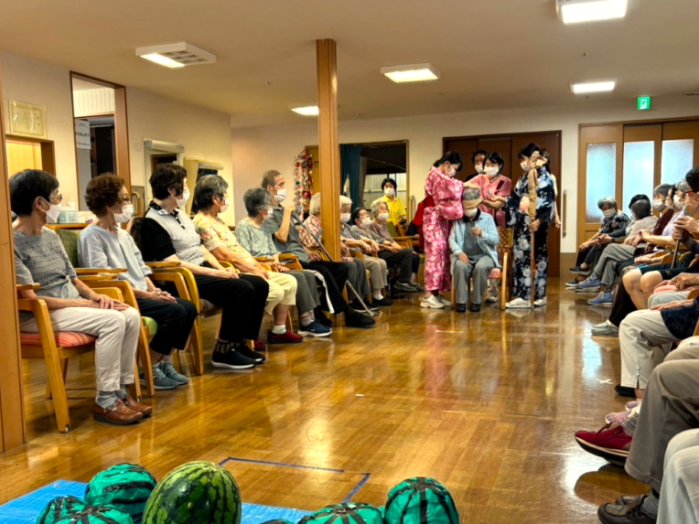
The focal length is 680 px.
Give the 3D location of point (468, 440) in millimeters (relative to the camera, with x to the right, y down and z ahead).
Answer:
(471, 704, 2655)

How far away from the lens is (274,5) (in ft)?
18.3

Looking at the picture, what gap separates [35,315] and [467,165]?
932 cm

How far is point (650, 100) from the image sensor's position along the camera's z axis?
33.7 ft

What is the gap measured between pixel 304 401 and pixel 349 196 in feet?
29.9

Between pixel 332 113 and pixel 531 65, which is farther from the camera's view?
pixel 531 65

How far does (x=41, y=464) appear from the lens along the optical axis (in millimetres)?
2443

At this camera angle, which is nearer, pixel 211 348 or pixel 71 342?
pixel 71 342

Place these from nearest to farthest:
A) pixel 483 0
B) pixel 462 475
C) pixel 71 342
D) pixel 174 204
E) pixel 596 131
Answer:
1. pixel 462 475
2. pixel 71 342
3. pixel 174 204
4. pixel 483 0
5. pixel 596 131

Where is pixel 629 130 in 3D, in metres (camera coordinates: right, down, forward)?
(4.32, -2.02, 10.58)

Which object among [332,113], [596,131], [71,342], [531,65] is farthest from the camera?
[596,131]

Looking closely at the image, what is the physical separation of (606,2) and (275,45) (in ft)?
10.1

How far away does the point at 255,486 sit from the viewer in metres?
2.17

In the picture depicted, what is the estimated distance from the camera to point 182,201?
4333 millimetres

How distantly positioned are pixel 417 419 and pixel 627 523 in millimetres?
1249

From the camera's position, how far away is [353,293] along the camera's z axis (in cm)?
637

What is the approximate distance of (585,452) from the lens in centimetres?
248

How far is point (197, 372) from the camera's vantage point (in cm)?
397

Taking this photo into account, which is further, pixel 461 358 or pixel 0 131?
pixel 461 358

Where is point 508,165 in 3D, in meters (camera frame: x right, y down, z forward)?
(2.60, -1.56, 11.21)

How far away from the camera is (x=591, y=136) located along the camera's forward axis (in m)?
10.7

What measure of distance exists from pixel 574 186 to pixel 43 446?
9.60 meters

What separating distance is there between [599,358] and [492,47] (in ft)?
13.0
